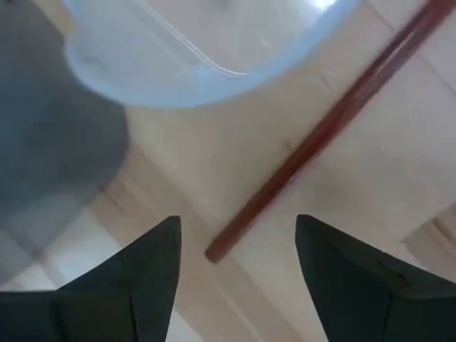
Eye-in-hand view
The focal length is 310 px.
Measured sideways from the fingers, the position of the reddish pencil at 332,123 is 3.3 centimeters to the right.
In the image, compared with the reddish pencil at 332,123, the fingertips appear lower.
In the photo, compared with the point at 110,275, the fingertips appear higher.
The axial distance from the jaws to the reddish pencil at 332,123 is 1.2 centimeters.
